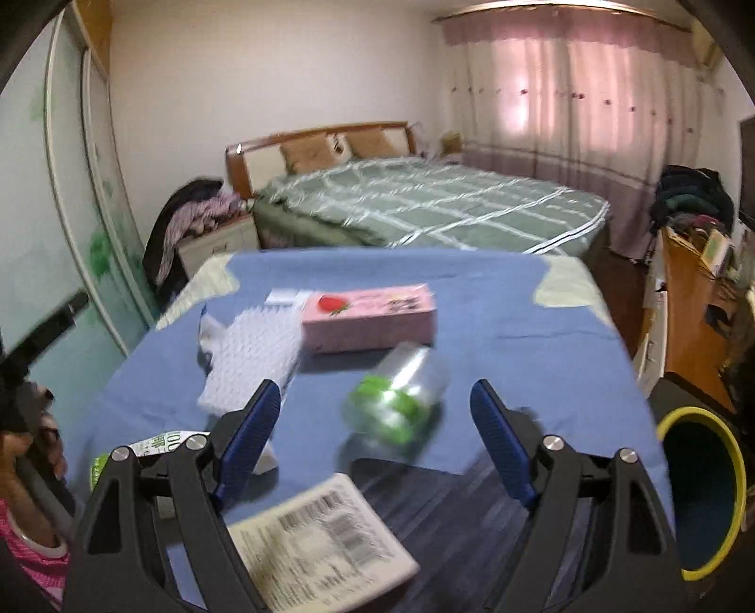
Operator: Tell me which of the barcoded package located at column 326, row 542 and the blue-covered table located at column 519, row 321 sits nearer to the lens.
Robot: The barcoded package, I think.
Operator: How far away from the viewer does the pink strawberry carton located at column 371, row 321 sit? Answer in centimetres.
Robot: I'd estimate 25.6cm.
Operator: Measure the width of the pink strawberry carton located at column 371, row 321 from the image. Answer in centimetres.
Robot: roughly 5.9cm
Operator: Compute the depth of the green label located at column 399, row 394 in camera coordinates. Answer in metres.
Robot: Roughly 0.173m from the viewpoint.
